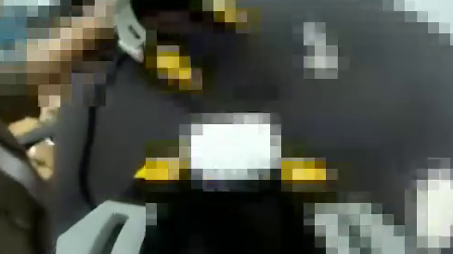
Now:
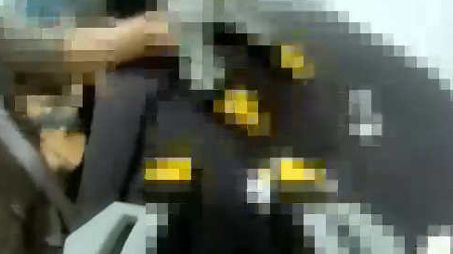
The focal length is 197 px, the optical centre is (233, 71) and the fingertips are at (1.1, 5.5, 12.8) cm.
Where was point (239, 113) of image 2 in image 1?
[171, 68]
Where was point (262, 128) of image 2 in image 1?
[195, 82]
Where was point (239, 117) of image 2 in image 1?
[172, 72]
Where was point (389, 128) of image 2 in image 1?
[348, 58]
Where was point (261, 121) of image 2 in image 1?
[194, 76]
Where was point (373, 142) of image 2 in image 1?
[330, 74]
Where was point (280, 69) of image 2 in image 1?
[218, 24]
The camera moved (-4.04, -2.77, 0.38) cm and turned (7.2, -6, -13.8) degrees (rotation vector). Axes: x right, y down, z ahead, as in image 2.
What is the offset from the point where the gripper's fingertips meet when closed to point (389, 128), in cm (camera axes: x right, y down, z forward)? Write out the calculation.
Match in image 1: (348, 58)
Lens distortion: too large to triangulate
Depth ≈ 18.7 cm
Right of the camera ≈ 20.3 cm
Down from the camera ≈ 7.4 cm
From the fingertips = (right, down, depth) - fingertips = (20.3, 7.4, 18.7) - (1.1, 5.5, 12.8) = (19.2, 1.9, 5.9) cm
Between the fingers? no
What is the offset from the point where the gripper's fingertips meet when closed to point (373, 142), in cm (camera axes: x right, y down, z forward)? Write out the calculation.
Match in image 1: (330, 74)
Lens distortion: too large to triangulate
Depth ≈ 17.2 cm
Right of the camera ≈ 16.0 cm
Down from the camera ≈ 8.1 cm
From the fingertips = (right, down, depth) - fingertips = (16.0, 8.1, 17.2) - (1.1, 5.5, 12.8) = (14.9, 2.6, 4.4) cm
Between the fingers? no
